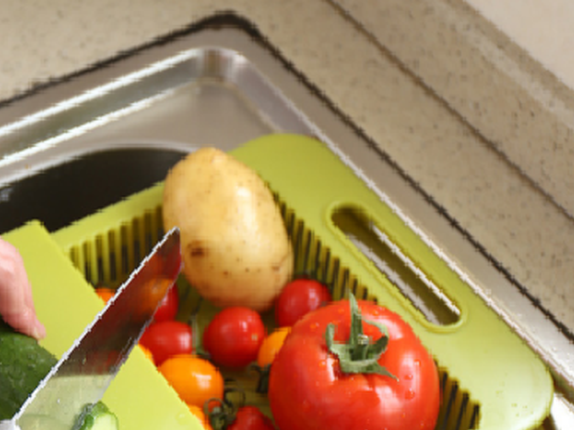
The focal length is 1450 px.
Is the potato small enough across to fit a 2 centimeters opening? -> no
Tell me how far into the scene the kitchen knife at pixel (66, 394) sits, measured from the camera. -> about 63.6 centimeters
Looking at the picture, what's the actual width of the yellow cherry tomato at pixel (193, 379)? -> about 2.4 centimeters
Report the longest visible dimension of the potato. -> about 9.1 centimeters
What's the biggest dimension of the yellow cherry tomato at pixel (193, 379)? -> about 3.5 centimeters
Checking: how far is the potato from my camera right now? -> about 75.6 centimeters
